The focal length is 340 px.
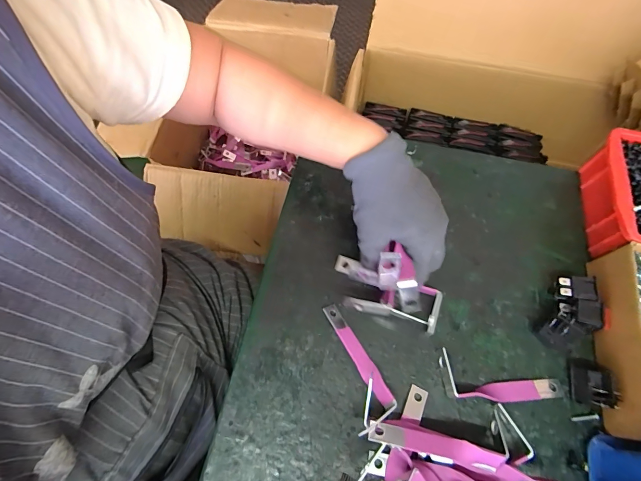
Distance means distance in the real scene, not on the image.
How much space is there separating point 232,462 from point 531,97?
770 mm

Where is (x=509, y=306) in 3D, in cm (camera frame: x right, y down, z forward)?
(18.4, 6.4, 33.1)

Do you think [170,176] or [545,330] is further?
[170,176]

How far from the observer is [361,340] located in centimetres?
31.7

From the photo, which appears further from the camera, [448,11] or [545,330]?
[448,11]

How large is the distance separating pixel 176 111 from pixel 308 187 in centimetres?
15.2

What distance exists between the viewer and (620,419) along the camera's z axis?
0.901 ft

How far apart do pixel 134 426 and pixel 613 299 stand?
1.447ft

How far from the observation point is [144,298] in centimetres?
26.1

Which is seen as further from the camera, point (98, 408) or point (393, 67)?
point (393, 67)

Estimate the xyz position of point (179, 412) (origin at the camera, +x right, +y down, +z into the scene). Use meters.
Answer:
(-0.138, 0.169, 0.331)

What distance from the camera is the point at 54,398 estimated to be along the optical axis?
214 millimetres

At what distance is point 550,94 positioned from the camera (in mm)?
647

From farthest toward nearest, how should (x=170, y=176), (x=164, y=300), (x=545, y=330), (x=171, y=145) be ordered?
(x=171, y=145) > (x=170, y=176) > (x=164, y=300) > (x=545, y=330)

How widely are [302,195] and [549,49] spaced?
2.229ft

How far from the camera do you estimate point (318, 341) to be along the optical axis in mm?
315

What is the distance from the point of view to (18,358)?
18.8 centimetres

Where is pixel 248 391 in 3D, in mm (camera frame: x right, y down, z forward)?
(-62, 131, 294)

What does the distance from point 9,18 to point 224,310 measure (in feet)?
1.113

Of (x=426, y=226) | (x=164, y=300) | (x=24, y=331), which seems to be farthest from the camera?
(x=164, y=300)

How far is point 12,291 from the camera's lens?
0.596ft

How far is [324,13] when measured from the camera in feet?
2.517

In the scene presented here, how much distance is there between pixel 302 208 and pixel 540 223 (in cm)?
26.0
